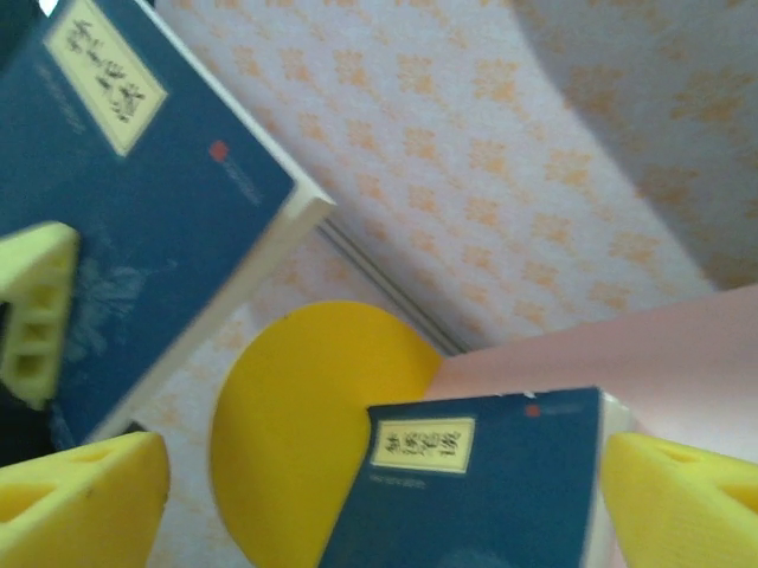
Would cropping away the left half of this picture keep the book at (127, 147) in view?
no
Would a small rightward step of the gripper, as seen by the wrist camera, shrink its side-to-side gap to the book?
no
